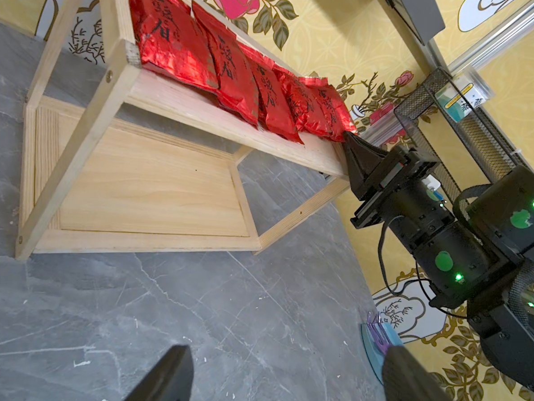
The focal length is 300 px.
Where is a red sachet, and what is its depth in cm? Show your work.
Pixel: (237, 93)
Edge pixels: (207, 11), (246, 121)
Apparent size = sqrt((246 - 207)**2 + (121 - 11)**2) = 117 px
True size ~ 9.8 cm
Depth = focal length * true size / apparent size = 300 * 9.8 / 117 = 25.1 cm
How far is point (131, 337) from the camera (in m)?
0.305
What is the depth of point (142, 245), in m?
0.338
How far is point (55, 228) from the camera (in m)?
0.283
